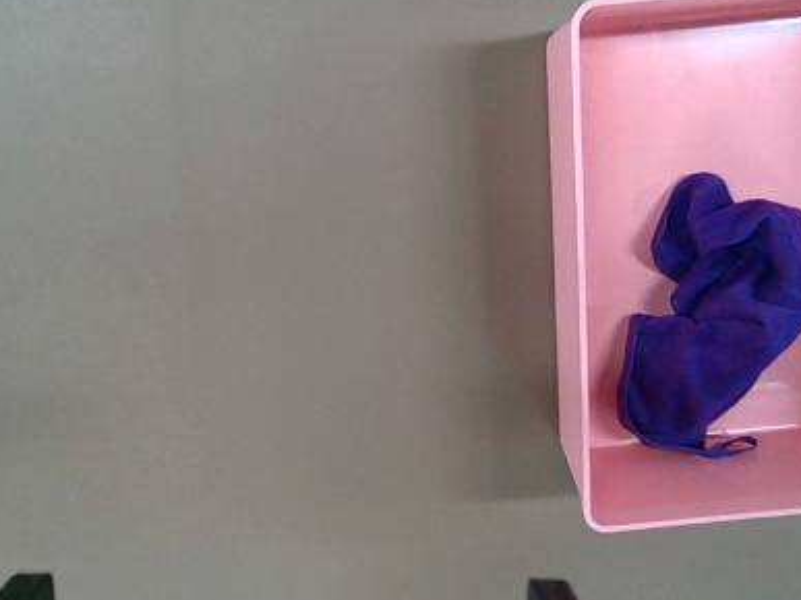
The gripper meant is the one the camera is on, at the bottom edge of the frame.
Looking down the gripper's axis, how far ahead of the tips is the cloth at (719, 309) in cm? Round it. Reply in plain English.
Roughly 37 cm.
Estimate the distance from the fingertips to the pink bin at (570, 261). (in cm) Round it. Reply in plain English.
The pink bin is 38 cm away.
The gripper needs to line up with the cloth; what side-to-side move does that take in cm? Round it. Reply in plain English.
About 26 cm to the right.
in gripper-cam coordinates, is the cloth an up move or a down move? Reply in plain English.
Should be up.
